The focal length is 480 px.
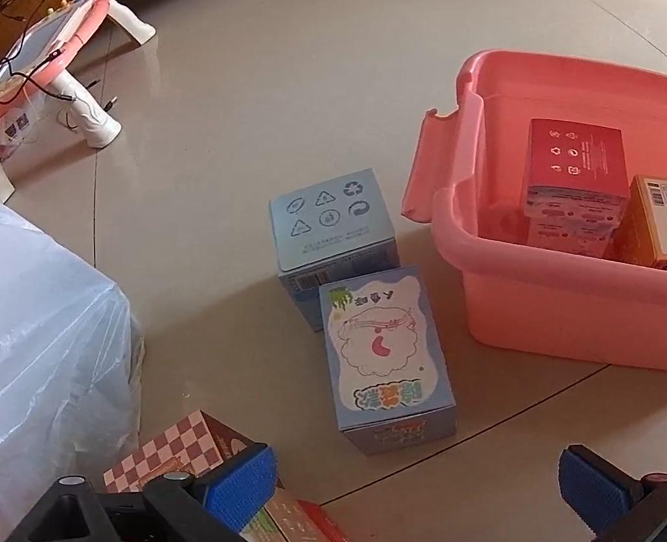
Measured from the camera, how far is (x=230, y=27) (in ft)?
2.431

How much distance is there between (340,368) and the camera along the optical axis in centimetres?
29.2

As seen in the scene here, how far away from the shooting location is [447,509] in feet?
0.991

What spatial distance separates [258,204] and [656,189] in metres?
0.373

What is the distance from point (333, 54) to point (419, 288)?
17.52 inches

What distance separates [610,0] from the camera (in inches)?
24.22

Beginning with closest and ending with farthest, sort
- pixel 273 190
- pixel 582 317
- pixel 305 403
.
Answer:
pixel 582 317, pixel 305 403, pixel 273 190

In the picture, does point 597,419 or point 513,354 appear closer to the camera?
point 597,419

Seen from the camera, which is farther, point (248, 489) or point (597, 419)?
point (597, 419)

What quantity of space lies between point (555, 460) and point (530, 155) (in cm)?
22.0

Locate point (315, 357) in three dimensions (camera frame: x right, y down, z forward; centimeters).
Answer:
(-1.6, 7.0, 38.9)

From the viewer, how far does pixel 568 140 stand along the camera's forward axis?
30.2cm

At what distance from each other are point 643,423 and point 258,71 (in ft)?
2.055

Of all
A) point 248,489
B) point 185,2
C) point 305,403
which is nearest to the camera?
point 248,489

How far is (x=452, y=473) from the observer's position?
315 mm

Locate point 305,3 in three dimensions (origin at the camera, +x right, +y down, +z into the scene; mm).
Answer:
(-64, -458, 733)

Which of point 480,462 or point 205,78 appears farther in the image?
point 205,78

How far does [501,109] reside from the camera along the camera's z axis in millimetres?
342

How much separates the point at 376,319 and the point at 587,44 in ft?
1.750

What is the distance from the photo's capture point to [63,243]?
549 millimetres

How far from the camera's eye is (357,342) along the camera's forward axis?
0.979 feet

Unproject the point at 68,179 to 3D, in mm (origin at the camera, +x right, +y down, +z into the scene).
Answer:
(-390, -142, 620)

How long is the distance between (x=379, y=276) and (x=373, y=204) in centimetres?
5.2
